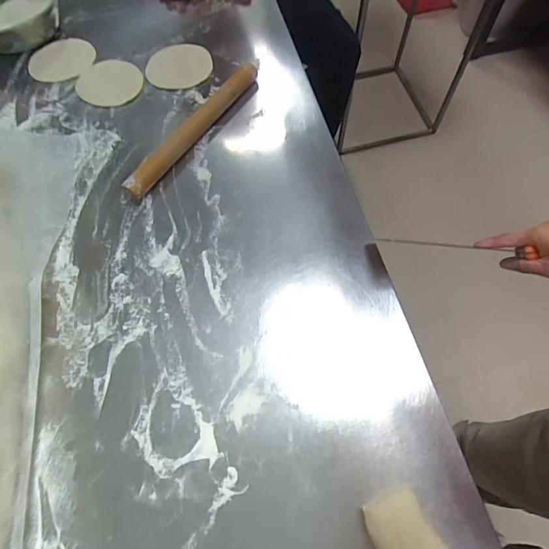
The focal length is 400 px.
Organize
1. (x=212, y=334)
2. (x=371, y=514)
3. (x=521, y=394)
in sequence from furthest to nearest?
(x=521, y=394) > (x=212, y=334) > (x=371, y=514)

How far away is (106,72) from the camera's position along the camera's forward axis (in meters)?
0.745

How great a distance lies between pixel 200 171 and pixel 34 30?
465 millimetres

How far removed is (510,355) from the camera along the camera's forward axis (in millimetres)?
1202

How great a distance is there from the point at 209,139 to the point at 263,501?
528 millimetres

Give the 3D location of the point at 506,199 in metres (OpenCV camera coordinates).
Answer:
(1.013, -0.328, 1.763)

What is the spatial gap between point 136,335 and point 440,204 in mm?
1593

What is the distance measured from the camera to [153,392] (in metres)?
0.491

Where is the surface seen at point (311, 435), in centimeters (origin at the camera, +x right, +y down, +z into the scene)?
(4.2, 18.5, 46.4)

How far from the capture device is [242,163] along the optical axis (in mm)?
637

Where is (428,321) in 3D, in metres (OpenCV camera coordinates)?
(0.466, 0.143, 1.223)

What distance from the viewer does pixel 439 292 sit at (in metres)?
1.209

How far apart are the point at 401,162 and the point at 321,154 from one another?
109.7cm

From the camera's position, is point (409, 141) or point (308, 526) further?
point (409, 141)

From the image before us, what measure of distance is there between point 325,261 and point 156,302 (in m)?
0.236

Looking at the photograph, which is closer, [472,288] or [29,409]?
[29,409]

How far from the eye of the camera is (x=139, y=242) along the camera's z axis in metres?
0.582

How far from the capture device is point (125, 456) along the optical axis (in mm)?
463

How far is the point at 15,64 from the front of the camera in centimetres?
75.7

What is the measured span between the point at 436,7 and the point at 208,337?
6.407 feet

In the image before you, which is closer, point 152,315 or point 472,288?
point 152,315

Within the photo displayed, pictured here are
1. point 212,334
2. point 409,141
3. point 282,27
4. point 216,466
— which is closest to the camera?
point 216,466

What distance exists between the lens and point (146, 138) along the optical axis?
0.671m
